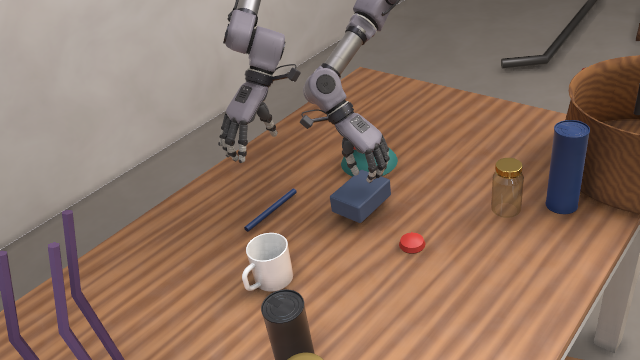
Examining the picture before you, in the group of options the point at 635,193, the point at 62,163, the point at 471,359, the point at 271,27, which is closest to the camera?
the point at 471,359

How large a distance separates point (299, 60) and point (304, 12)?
0.32m

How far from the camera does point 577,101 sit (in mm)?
1530

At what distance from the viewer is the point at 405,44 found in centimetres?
412.9

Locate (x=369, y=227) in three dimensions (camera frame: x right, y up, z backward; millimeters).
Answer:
(118, -113, -1422)

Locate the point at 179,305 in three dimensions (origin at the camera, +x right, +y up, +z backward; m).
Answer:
(-0.306, -0.273, -1.294)

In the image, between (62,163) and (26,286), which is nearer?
(26,286)

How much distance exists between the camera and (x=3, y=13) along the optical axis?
2.53 metres

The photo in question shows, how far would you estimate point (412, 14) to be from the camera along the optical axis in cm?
456.0

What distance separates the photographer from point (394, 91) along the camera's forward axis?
1956 mm

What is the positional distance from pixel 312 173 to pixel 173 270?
0.47 metres

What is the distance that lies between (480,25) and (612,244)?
3.24 meters

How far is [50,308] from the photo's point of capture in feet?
4.39

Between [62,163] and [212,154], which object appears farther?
[212,154]

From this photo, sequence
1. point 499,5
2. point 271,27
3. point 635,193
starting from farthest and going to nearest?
point 499,5, point 271,27, point 635,193

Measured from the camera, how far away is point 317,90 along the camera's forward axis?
131.0cm

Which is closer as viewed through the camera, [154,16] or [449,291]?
[449,291]

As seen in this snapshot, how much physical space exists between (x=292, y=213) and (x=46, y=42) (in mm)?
1829

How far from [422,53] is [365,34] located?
2676 mm

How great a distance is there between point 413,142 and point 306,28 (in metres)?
2.53

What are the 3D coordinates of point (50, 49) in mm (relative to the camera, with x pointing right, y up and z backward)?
(-1238, 600, -2733)

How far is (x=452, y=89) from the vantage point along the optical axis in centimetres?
191.6

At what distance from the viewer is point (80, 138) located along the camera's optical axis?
298.2 cm
